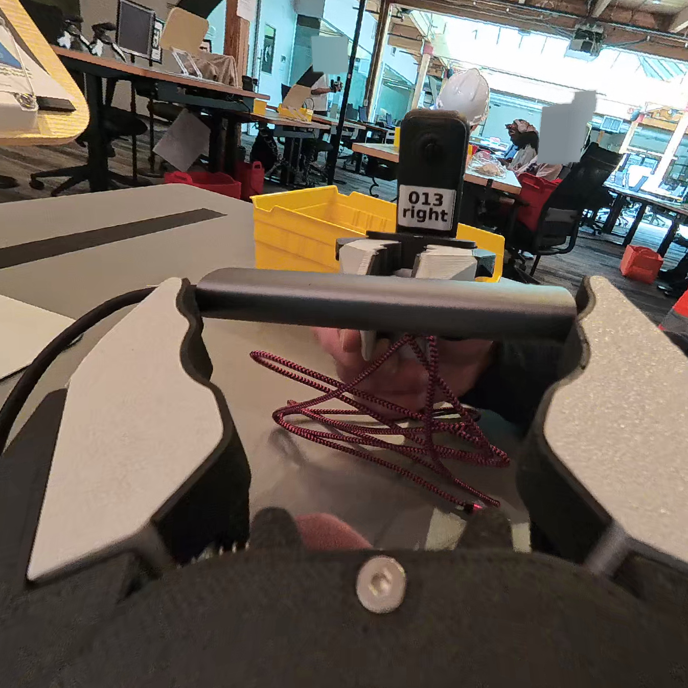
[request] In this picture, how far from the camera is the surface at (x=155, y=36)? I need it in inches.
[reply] Approximately 120.0 inches.
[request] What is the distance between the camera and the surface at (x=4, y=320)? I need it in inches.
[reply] The depth is 14.4 inches.
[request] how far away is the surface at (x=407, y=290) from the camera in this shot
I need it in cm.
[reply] Depth: 11.6 centimeters.
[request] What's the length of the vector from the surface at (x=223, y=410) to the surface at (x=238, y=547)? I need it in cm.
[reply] Roughly 18.7 centimeters in a straight line.
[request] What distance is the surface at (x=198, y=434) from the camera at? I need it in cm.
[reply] Around 7.7 centimeters.
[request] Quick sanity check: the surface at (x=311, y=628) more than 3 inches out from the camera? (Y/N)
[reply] N
